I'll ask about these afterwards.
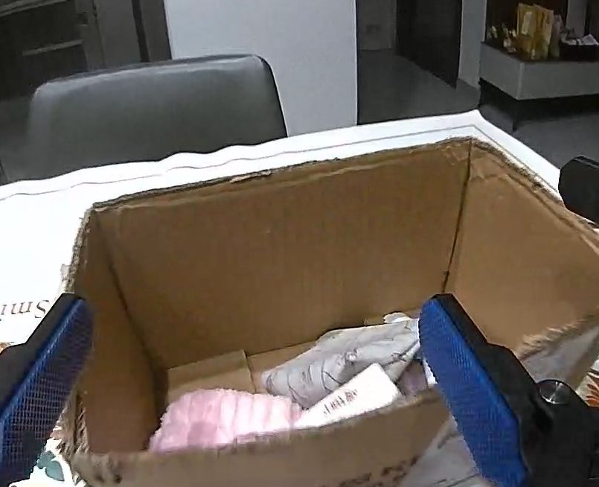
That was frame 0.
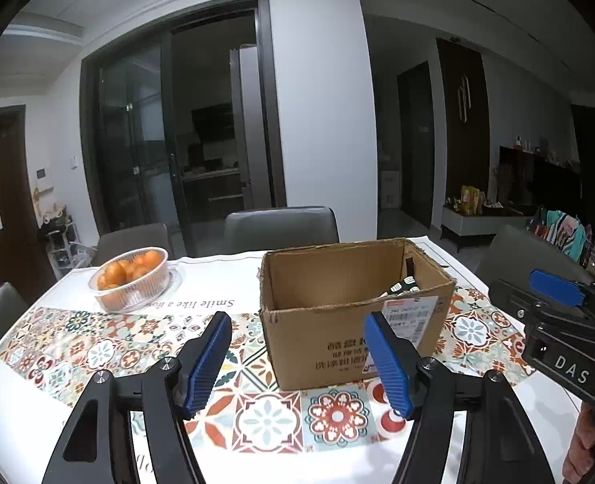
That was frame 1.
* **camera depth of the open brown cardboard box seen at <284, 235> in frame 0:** 26.2 centimeters.
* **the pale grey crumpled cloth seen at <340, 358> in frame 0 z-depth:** 25.9 centimeters.
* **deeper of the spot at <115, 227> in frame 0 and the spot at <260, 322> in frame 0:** The spot at <260, 322> in frame 0.
